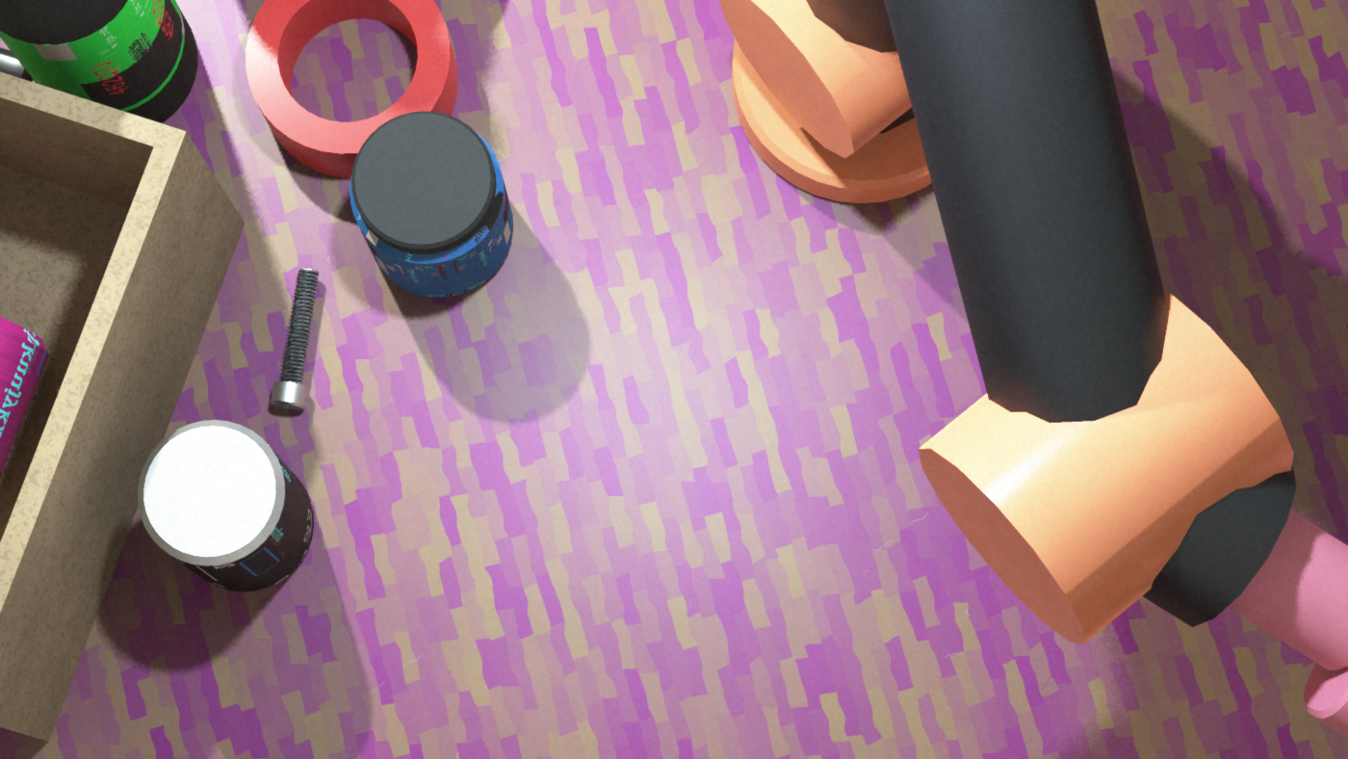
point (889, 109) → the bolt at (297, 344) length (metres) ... 0.35
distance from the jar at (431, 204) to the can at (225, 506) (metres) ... 0.19
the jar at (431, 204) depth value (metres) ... 1.35
